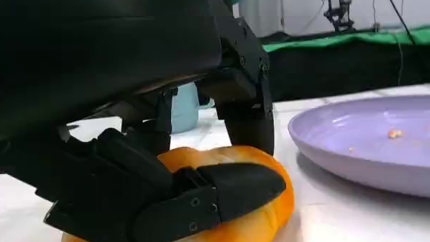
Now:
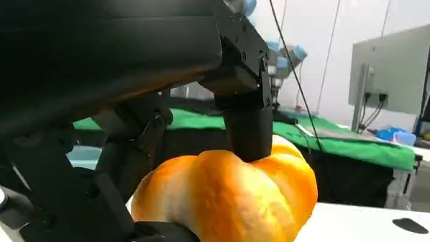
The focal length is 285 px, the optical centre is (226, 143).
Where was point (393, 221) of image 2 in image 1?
out of view
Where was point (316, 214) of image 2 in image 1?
[422, 91]
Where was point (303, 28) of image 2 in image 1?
out of view
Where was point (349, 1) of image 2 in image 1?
out of view
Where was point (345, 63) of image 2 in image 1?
out of view
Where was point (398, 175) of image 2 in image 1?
out of view
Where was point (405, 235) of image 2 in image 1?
out of view
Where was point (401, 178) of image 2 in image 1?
out of view
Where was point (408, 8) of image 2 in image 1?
out of view
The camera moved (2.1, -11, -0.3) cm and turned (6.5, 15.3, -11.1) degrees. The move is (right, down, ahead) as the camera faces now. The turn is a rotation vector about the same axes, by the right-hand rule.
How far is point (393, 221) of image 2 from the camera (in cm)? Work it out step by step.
In image 1: out of view, so can't triangulate
Estimated depth ≈ 52.6 cm
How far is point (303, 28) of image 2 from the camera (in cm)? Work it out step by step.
In image 1: out of view, so can't triangulate
Estimated depth ≈ 185.2 cm
